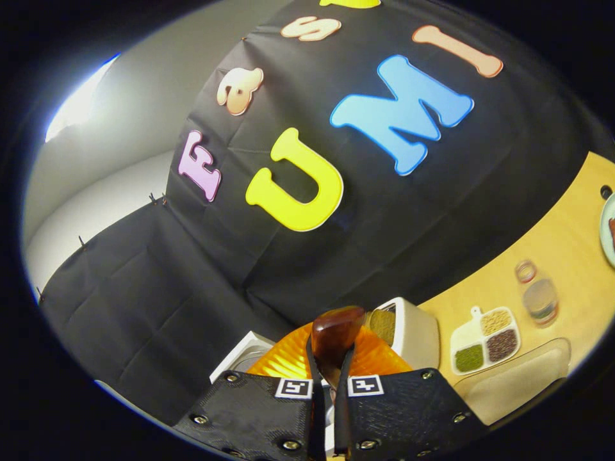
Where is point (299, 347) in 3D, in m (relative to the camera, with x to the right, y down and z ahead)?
(-0.006, 0.074, 0.098)

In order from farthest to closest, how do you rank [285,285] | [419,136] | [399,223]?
[285,285], [399,223], [419,136]

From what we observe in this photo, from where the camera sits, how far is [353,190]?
0.562 m

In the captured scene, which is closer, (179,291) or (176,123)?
(179,291)

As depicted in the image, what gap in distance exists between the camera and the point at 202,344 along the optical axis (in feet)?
2.690

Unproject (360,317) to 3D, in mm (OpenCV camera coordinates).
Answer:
(26, 50, 93)

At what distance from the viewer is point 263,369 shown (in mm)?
76

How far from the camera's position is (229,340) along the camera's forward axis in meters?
0.807

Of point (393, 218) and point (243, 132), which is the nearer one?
point (393, 218)

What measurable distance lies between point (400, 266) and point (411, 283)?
86 mm

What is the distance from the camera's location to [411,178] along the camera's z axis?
1.559 ft

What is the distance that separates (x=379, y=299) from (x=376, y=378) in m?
0.671

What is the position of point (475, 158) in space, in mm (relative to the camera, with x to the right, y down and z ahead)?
(421, -216, 364)

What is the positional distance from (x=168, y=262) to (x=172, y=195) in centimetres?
37.1

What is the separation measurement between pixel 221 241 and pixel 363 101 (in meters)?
0.763

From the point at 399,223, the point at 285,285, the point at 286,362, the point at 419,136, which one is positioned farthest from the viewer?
the point at 285,285

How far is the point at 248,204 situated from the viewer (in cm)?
72.8

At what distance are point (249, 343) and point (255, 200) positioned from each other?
1.701ft

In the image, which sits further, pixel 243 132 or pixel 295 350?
pixel 243 132

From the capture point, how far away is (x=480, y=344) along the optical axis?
0.247 meters

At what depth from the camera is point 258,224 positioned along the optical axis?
0.736 metres

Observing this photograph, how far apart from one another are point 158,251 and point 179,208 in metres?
0.268

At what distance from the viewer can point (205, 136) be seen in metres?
0.714
